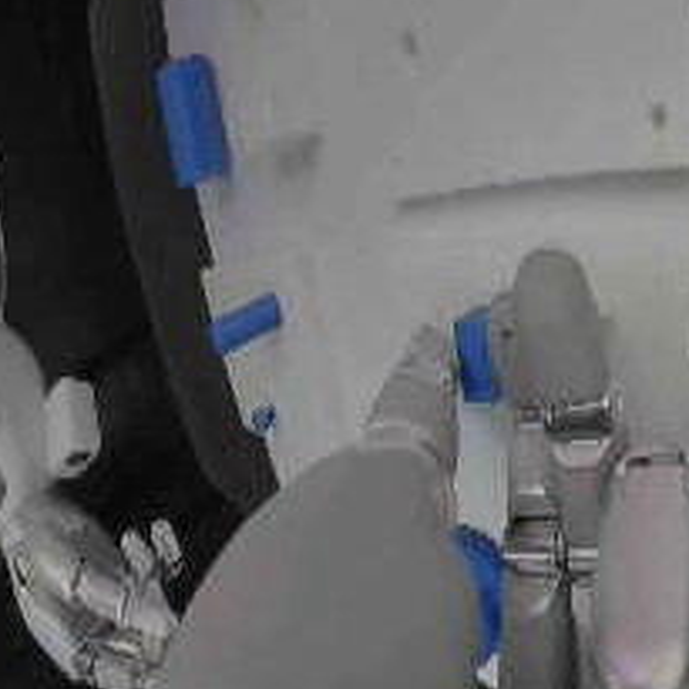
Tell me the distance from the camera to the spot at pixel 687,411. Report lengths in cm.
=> 9.3
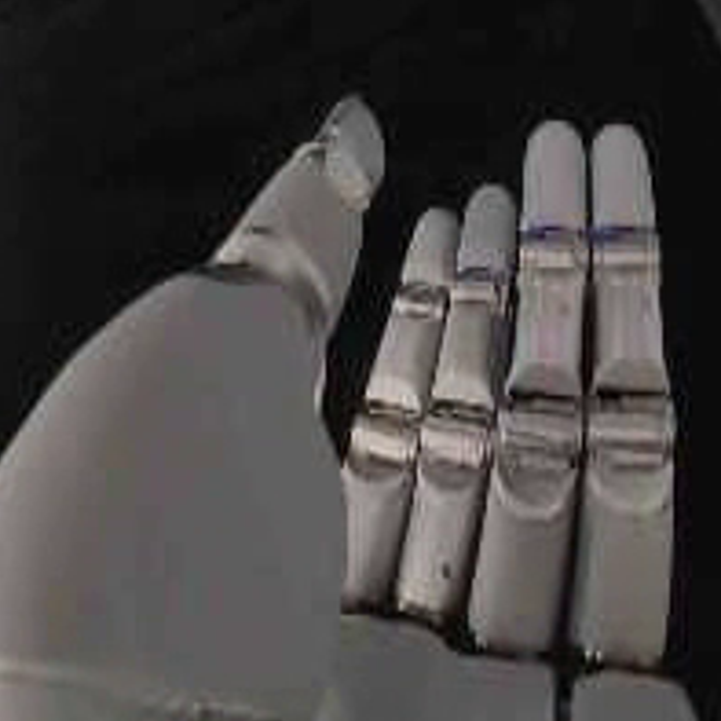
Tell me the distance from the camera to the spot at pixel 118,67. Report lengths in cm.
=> 84.9
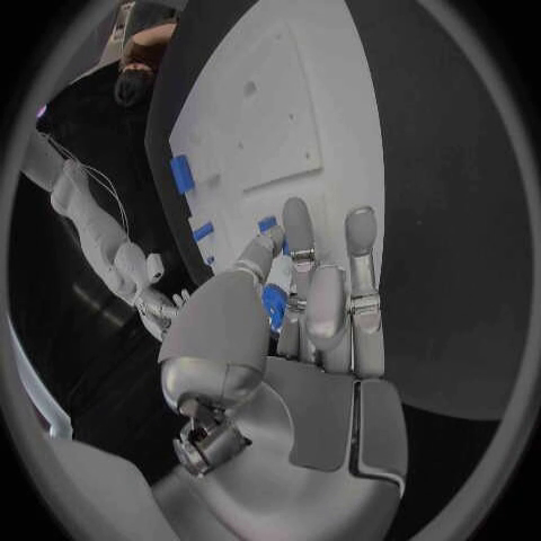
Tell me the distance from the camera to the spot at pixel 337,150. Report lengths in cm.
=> 10.2
